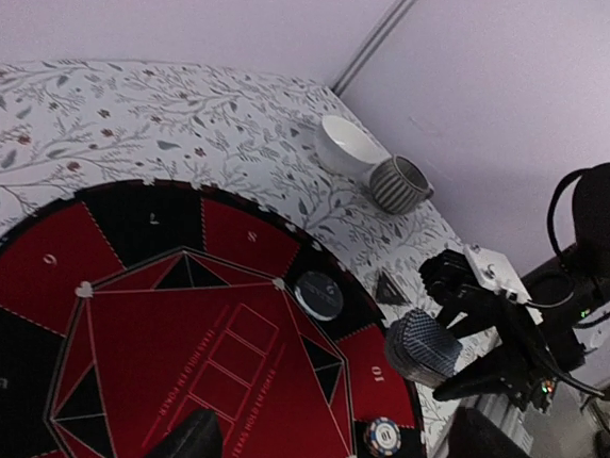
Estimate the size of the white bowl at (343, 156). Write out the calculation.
True span ≈ 10.4 cm
Opposite edges: (318, 127), (366, 170)
Span in pixels = sqrt((366 - 318)^2 + (170 - 127)^2) = 64 px
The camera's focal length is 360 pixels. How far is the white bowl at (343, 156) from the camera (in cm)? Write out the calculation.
Depth = focal length * true span / span in pixels = 360 * 10.4 / 64 = 58.5 cm
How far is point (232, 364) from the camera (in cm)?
30.3
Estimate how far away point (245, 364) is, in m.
0.309
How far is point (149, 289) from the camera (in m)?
0.296
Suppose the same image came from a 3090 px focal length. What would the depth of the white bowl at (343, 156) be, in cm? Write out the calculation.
Depth = focal length * true span / span in pixels = 3090 * 10.4 / 64 = 502.1 cm
